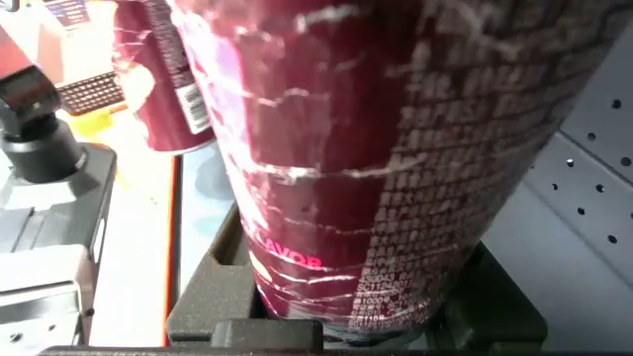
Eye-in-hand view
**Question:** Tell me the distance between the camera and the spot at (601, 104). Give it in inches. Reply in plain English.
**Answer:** Close to 7.9 in.

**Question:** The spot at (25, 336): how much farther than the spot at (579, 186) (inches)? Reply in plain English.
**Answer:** It's 4.8 in deeper.

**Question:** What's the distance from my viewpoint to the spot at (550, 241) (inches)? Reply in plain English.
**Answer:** Estimated at 9.3 in.

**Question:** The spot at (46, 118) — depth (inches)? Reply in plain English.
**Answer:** It's roughly 16.9 in from the lens.

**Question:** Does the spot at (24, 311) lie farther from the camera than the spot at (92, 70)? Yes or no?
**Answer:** no

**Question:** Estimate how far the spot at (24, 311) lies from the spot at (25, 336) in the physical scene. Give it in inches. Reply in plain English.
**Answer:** Roughly 1.1 in.

